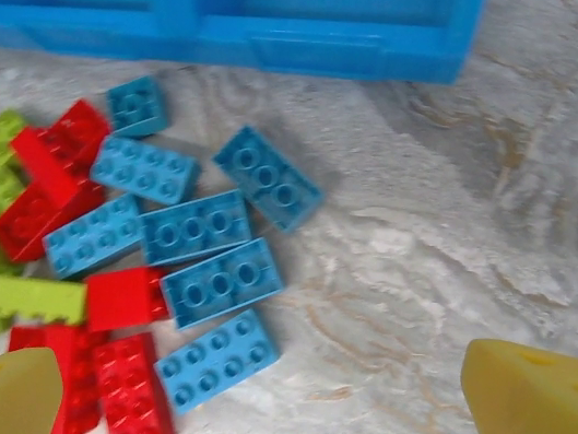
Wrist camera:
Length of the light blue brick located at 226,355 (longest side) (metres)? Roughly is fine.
Maybe 0.07 metres.
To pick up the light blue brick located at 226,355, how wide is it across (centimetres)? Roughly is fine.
Roughly 3 centimetres.
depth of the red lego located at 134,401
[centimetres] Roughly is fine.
24 centimetres, roughly.
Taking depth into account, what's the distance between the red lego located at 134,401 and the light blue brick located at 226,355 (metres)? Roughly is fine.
0.06 metres or so.
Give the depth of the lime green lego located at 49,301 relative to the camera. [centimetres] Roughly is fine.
About 25 centimetres from the camera.
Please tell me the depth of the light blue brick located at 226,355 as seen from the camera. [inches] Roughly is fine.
It's roughly 9 inches from the lens.
